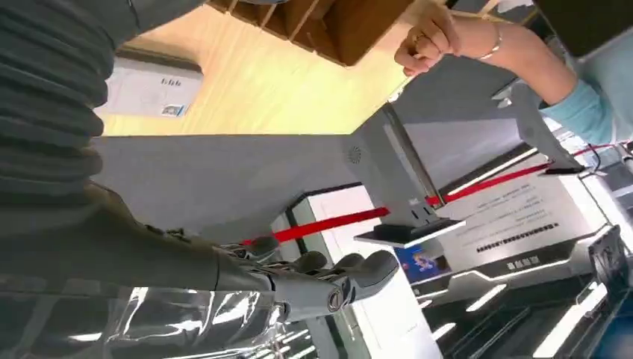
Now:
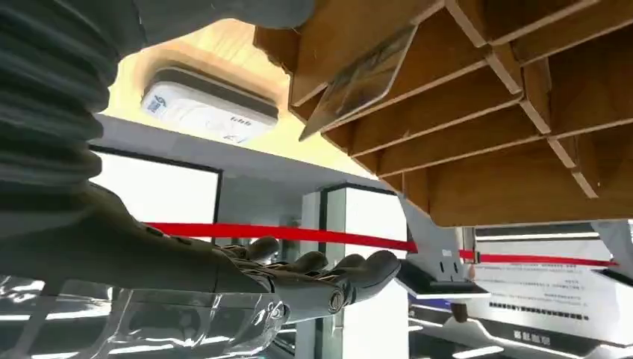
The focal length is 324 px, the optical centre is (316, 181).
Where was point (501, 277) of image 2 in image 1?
[477, 222]
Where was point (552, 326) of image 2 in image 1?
[534, 245]
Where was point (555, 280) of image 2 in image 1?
[519, 204]
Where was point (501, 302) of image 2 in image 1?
[485, 244]
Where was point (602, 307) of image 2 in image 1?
[563, 208]
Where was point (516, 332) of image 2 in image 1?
[509, 264]
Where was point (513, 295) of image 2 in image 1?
[491, 233]
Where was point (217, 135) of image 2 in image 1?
[155, 112]
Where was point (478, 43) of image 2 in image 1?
out of view
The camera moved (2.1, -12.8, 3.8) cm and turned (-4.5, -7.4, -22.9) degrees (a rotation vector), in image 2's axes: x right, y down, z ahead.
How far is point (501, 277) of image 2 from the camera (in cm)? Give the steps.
Same point in image 1: (477, 222)
Lens distortion: small
Corrected for the turn = (477, 222) rotated by (4.5, 7.4, 22.9) degrees = (503, 270)
Disparity in y = 270 - 277 = -7 px, too small to triangulate
Estimated depth ≈ 609.6 cm
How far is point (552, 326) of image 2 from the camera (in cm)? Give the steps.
Same point in image 1: (534, 245)
Lens distortion: small
Corrected for the turn = (534, 245) rotated by (4.5, 7.4, 22.9) degrees = (551, 318)
Disparity in y = 318 - 326 = -8 px, too small to triangulate
Estimated depth ≈ 528.5 cm
